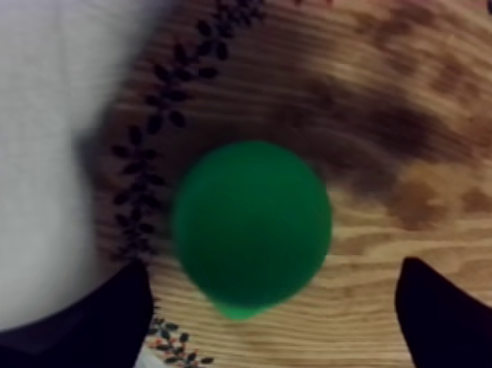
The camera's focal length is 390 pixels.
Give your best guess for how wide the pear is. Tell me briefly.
roughly 2.3 in
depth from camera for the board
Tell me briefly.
Looks like 7.1 in.
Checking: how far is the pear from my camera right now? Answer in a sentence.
That's 5.1 in.
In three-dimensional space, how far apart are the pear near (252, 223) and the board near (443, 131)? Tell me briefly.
Roughly 4.4 in.
